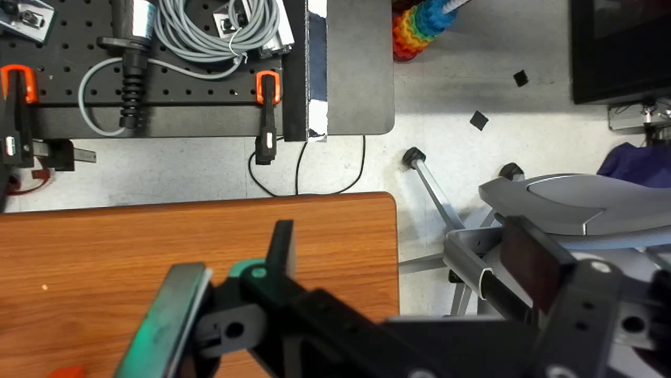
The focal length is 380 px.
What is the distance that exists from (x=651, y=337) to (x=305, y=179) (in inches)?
44.37

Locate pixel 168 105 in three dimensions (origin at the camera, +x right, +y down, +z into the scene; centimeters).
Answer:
(-19.0, -9.6, 43.7)

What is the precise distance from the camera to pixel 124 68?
0.40m

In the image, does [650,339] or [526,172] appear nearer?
[650,339]

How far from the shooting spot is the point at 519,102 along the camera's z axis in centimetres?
137.8

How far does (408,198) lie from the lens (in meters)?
1.28

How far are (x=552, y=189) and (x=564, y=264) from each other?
588 mm

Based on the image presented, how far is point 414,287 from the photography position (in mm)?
1237

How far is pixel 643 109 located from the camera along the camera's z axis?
1375mm

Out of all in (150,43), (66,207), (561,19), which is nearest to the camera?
(150,43)

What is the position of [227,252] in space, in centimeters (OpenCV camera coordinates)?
(-12.7, 7.2, 44.9)

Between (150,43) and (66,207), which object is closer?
(150,43)

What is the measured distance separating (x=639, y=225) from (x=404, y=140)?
0.85m

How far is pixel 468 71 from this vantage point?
4.356 ft

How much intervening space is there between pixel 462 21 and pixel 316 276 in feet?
3.85

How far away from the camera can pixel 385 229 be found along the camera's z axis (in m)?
0.49

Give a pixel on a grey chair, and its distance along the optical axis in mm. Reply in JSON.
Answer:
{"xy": [581, 204], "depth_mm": 565}

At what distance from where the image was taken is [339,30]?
0.48 meters
